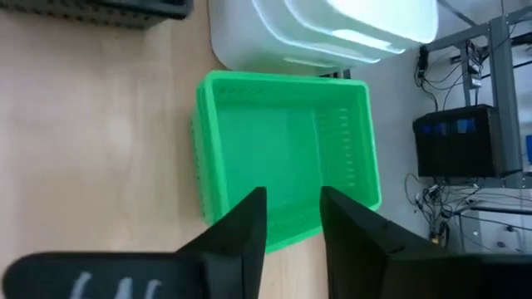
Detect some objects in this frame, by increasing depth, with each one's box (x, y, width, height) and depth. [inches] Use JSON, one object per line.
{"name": "white plastic container", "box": [283, 0, 156, 53], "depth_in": 6.0}
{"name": "white plastic container", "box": [209, 0, 207, 76], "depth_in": 6.6}
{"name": "green plastic basket", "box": [192, 71, 190, 181], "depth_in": 9.9}
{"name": "black box", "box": [413, 105, 108, 73], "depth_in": 73.7}
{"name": "gray metal frame", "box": [426, 6, 106, 183], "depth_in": 75.6}

